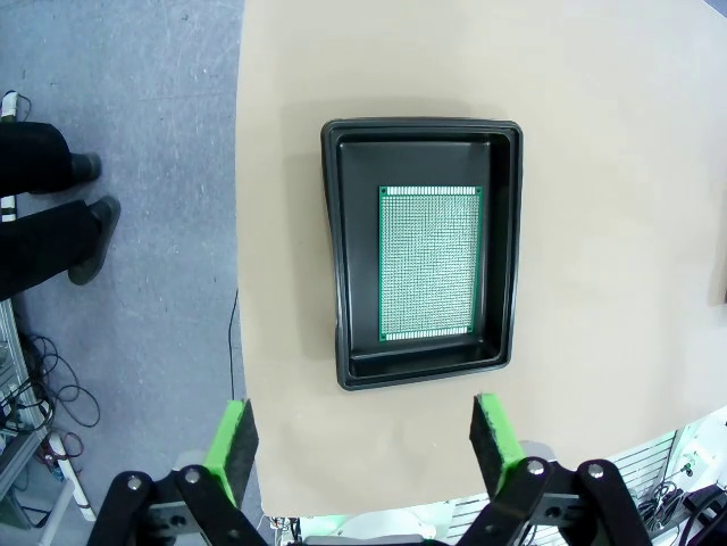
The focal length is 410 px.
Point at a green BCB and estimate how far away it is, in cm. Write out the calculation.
Position in the image: (428, 262)
Edges: (431, 185), (431, 337)
Size in the image = 337 − 185 = 152 px
Actual size ≈ 11.9 cm
Depth = focal length × actual size ÷ size in the image = 410 × 11.9 ÷ 152 = 32.1 cm
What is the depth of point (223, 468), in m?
0.098
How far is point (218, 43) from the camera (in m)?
0.929
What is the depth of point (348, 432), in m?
0.341
